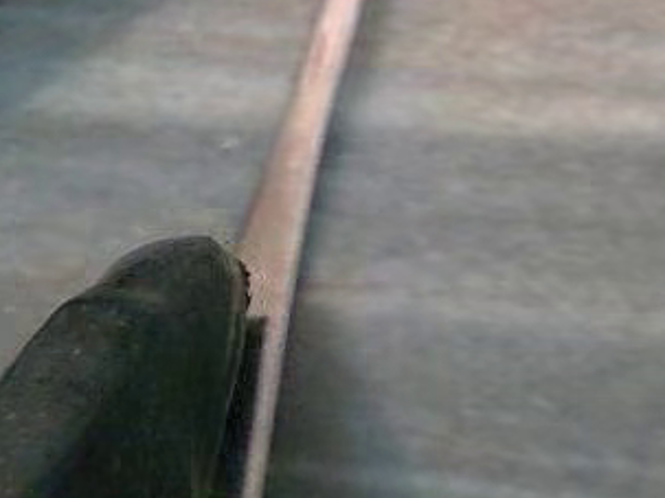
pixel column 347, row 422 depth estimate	0.10 m.
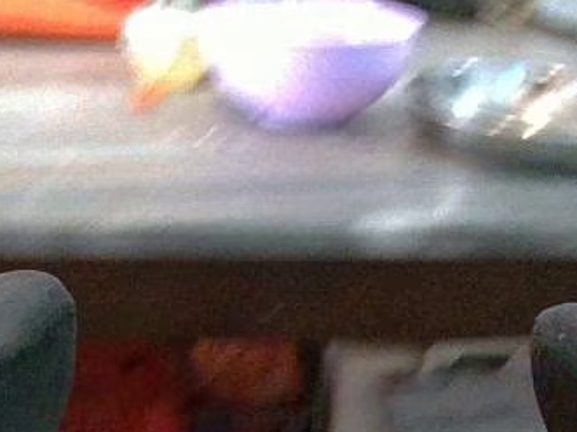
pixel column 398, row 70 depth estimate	0.46 m.
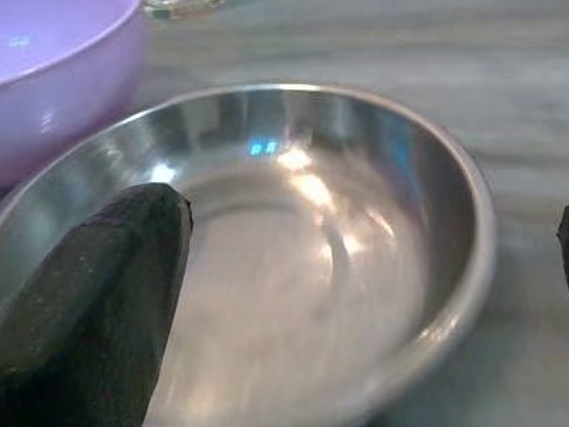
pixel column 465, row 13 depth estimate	0.31 m.
